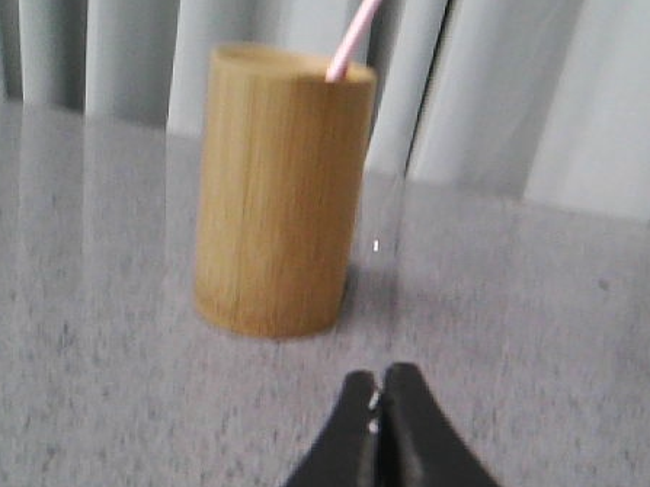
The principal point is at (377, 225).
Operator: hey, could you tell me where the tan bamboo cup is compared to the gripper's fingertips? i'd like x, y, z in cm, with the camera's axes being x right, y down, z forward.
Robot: (-4.3, -7.3, 19.9)
